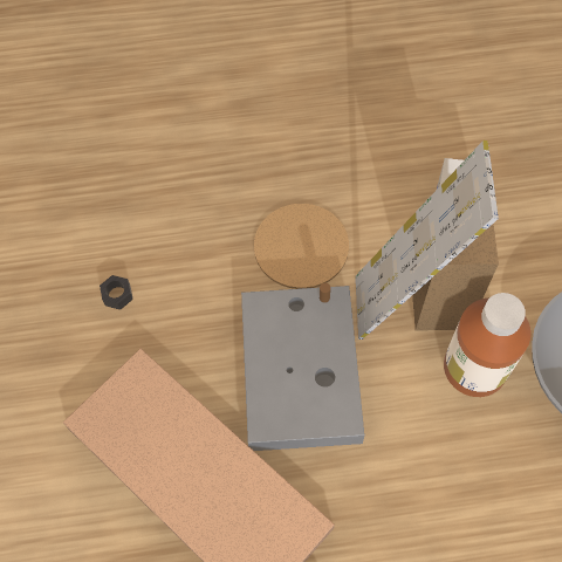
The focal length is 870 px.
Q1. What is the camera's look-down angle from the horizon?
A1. About 64°

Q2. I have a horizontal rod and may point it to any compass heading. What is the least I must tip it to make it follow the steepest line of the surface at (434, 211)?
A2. About 70°

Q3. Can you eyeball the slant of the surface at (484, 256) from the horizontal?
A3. About 0°

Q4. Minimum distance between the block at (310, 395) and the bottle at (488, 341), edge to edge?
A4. About 7.7 cm

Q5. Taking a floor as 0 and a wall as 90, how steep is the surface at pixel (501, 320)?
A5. About 1°

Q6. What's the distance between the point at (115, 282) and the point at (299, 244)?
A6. About 17.1 cm

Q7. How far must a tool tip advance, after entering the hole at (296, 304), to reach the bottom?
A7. About 1.5 cm

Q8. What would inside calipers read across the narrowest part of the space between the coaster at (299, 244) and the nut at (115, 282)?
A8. About 11.7 cm

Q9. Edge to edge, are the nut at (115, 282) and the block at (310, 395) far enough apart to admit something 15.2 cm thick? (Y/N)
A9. N

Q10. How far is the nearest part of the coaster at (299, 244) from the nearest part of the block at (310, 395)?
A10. About 1.1 cm

